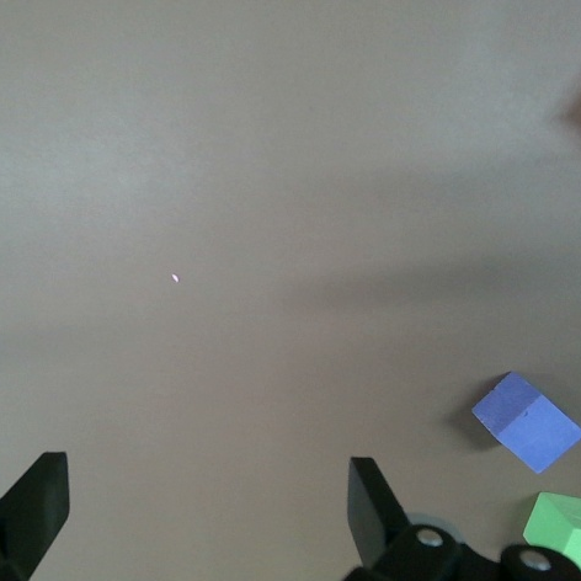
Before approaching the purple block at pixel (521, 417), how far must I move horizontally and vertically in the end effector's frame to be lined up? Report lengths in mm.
right: 276 mm, then down: 73 mm
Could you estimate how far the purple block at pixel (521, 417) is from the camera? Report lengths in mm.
446 mm
